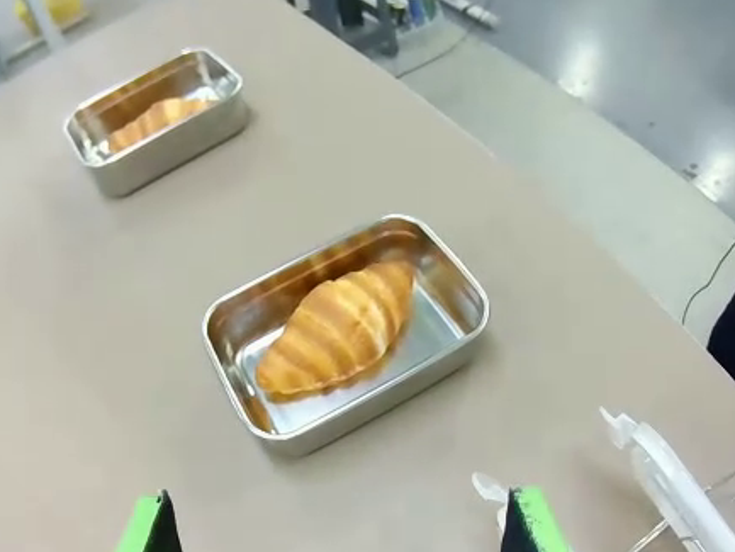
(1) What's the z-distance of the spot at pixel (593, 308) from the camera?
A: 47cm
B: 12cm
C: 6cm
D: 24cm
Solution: A
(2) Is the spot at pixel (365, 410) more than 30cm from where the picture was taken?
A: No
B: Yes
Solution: B
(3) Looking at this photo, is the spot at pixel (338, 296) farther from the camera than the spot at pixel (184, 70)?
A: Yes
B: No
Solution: B
